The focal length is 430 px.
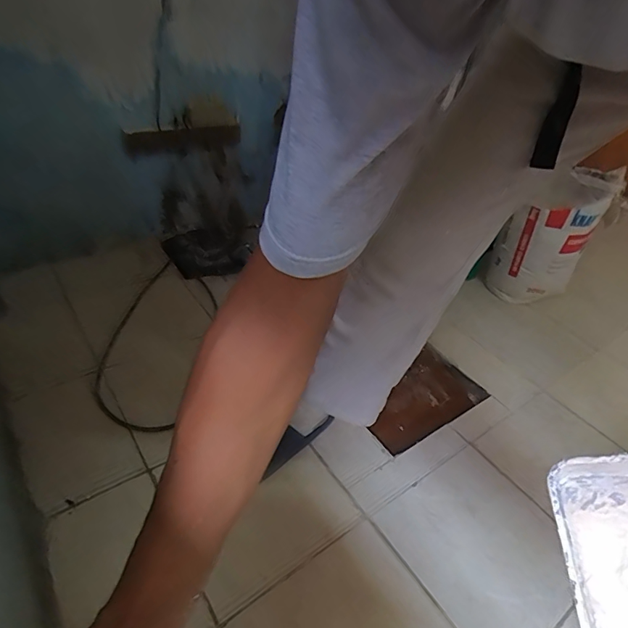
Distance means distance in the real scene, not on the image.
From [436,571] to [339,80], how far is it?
806 millimetres

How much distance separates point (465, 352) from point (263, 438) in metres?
1.231

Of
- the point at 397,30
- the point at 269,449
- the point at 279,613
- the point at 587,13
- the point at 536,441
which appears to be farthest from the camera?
the point at 536,441

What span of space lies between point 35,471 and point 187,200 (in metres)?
0.971

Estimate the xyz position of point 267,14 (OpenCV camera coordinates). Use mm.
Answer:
(-154, -985, 1424)

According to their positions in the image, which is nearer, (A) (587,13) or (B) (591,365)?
(A) (587,13)

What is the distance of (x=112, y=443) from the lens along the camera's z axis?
89.0cm

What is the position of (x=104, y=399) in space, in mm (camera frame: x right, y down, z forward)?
(-467, 192, 967)

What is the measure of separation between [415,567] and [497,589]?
0.479ft

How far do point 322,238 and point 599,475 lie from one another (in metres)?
0.284

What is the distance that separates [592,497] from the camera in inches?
14.18

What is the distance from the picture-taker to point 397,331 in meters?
0.678

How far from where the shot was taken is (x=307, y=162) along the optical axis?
0.227m

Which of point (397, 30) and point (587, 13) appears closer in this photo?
point (397, 30)

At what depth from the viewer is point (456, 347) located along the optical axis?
1.418 meters

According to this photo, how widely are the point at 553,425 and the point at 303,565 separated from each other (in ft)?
2.179

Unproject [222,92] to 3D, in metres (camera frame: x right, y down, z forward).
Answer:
(-0.285, -0.689, 1.347)

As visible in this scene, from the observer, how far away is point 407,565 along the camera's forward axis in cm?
75.0

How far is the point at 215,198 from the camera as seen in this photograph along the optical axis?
5.081 ft

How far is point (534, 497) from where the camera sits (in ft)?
2.894

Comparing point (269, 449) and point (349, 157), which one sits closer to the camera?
point (349, 157)

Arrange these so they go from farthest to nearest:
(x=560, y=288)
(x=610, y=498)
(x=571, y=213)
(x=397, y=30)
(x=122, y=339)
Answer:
(x=560, y=288), (x=571, y=213), (x=122, y=339), (x=610, y=498), (x=397, y=30)

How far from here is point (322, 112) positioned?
216mm
